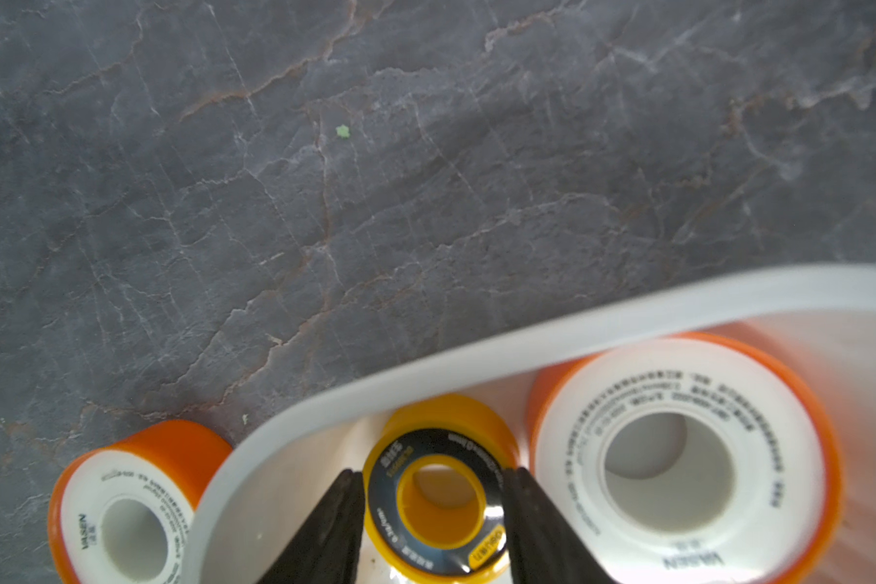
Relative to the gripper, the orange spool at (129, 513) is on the left.
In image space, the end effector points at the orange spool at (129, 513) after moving down.
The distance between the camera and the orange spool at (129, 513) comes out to 13.6 centimeters.
